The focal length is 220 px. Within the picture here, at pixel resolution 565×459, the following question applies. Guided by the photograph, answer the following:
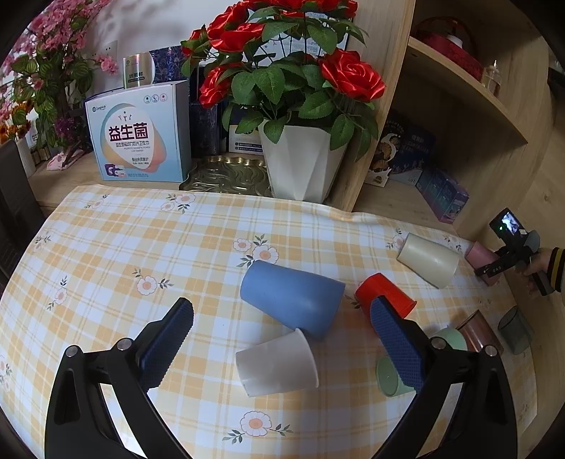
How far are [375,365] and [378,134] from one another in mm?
319

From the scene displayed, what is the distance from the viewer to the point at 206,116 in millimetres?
472

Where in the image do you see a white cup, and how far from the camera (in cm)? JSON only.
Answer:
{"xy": [277, 365], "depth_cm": 15.9}

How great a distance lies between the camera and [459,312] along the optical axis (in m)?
0.28

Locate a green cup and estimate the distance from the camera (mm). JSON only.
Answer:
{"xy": [392, 376], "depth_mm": 169}

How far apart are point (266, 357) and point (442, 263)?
301 mm

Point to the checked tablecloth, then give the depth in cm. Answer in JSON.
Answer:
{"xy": [140, 248], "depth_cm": 28.4}

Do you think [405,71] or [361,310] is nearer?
[361,310]

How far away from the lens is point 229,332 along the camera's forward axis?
0.735 feet

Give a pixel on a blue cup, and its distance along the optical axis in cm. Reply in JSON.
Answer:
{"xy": [293, 297], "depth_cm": 20.6}

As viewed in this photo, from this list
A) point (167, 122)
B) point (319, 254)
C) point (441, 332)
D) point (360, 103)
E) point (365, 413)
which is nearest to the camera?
point (365, 413)

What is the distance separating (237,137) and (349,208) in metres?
0.38

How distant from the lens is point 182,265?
0.28 meters

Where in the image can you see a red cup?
[385, 294]

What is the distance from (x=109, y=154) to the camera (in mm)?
393

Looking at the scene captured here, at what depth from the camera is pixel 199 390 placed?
168 millimetres

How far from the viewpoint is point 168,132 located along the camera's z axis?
0.38 m

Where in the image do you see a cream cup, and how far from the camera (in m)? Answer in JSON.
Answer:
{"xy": [428, 260], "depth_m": 0.297}

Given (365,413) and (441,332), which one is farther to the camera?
(441,332)

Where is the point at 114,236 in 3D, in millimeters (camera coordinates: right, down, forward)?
(-282, 9, 290)

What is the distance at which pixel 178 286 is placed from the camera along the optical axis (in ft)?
0.83

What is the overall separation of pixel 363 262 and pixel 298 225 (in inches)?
4.88

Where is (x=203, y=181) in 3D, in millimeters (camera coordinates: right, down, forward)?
(-182, -111, 476)
